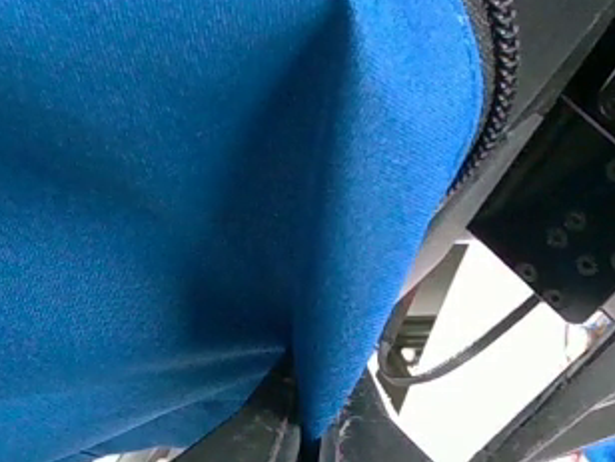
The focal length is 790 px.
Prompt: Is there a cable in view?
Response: Yes, a dark cable curves across a bright white area at the lower right.

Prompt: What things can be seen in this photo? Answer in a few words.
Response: Fabric, a zipper-like strip, a cable, dark machine parts

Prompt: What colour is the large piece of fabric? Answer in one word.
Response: Blue

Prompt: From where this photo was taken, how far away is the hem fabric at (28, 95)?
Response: 89 mm.

